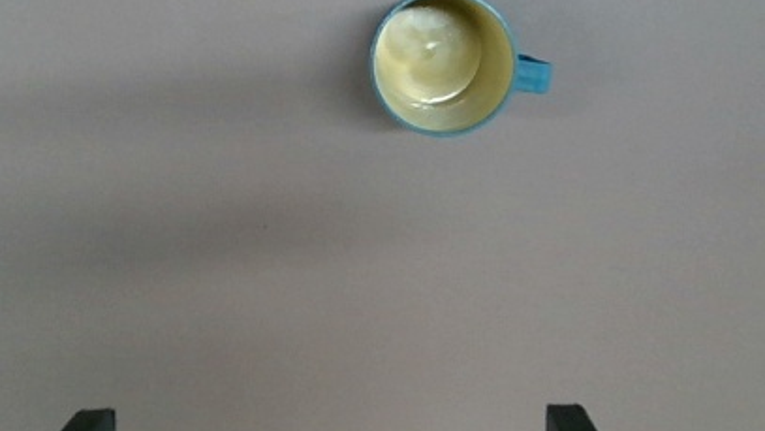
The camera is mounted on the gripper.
**How wide is the cup, so I know how far to open the claw (centimeters)?**
9.7 centimetres.

**what is distance of the cup to the camera
Measure in centimeters.**
49.4 centimetres.

